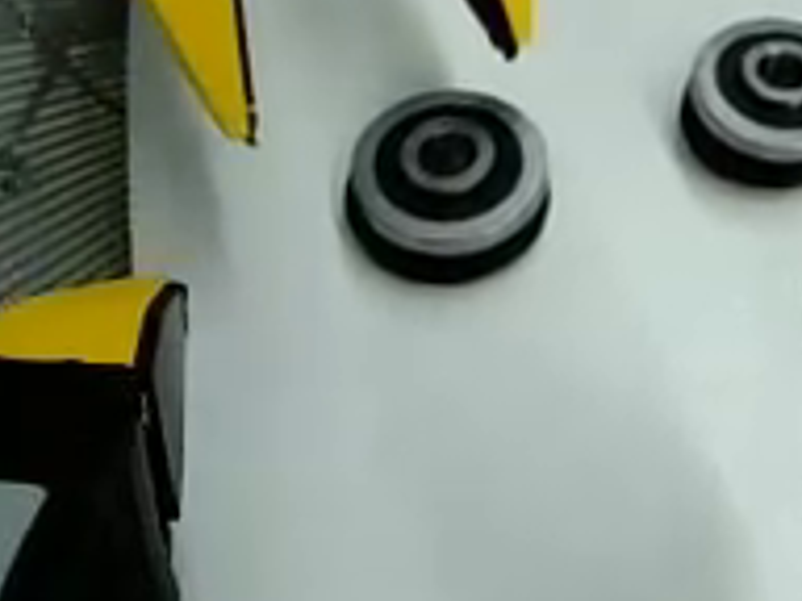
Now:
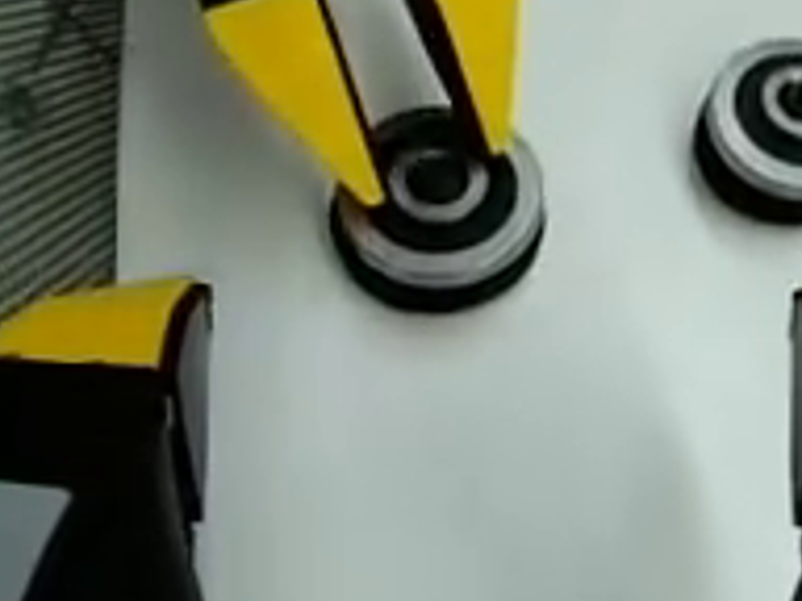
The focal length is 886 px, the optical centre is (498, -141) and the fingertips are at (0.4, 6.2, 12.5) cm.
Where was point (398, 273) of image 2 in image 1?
[408, 240]
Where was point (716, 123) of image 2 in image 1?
[700, 94]
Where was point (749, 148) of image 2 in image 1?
[733, 115]
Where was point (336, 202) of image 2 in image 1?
[349, 173]
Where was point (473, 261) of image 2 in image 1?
[481, 229]
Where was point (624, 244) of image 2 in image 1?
[616, 215]
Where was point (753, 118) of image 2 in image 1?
[736, 89]
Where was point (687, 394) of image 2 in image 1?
[685, 366]
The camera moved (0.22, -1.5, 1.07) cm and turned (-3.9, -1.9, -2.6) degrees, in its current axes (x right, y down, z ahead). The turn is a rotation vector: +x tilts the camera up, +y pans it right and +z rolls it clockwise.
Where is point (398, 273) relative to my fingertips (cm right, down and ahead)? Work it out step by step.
Match in image 1: (408, 240)
Lens distortion: significant, but it mostly cancels in the depth
Without the rotation = (408, 240) rotated by (3.9, 1.9, 2.6) degrees = (424, 166)
Parallax in y = 166 − 273 = -107 px
Pixels from centre = 166 − (-141) = 307 px
Depth = (focal length × move down − pixels from centre × move ahead) / parallax = (886 × (-1.5) − 307 × 1.07) / (-107) = (-1329 − 328.49) / (-107) = -1657.49 / (-107) = 15.5 cm
Right of the camera ≈ -1.9 cm
Down from the camera ≈ 7.9 cm
From the fingertips = (right, down, depth) − fingertips = (-1.9, 7.9, 15.5) − (0.4, 6.2, 12.5) = (-2.3, 1.7, 3.0) cm
Between the fingers? no
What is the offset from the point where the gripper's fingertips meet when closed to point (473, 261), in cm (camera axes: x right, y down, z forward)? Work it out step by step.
Match in image 1: (481, 229)
Lens distortion: significant, but it mostly cancels in the depth
Without the rotation = (481, 229) rotated by (3.9, 1.9, 2.6) degrees = (495, 159)
Parallax in y = 159 − 261 = -102 px
Pixels from centre = 159 − (-141) = 300 px
Depth = (focal length × move down − pixels from centre × move ahead) / parallax = (886 × (-1.5) − 300 × 1.07) / (-102) = (-1329 − 321) / (-102) = -1650 / (-102) = 16.2 cm
Right of the camera ≈ -0.5 cm
Down from the camera ≈ 7.9 cm
From the fingertips = (right, down, depth) − fingertips = (-0.5, 7.9, 16.2) − (0.4, 6.2, 12.5) = (-0.9, 1.7, 3.7) cm
Between the fingers? no
